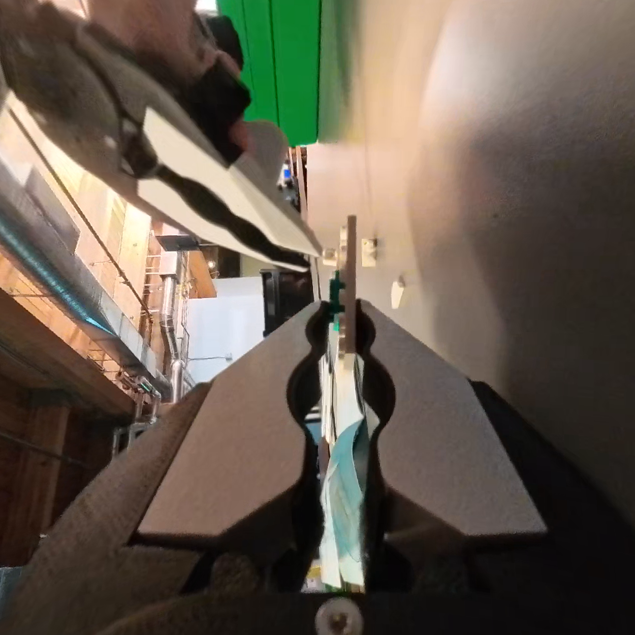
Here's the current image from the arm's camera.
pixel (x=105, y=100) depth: 19.4cm.
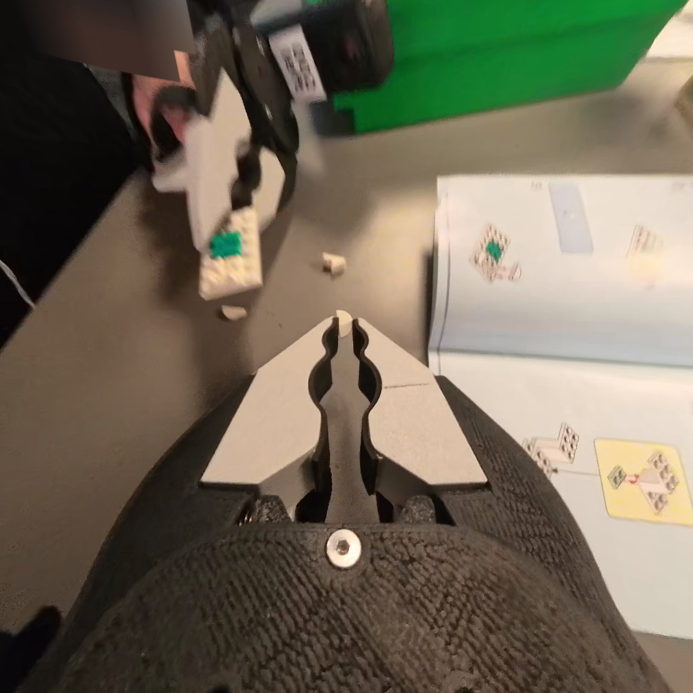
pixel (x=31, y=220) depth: 21.8cm.
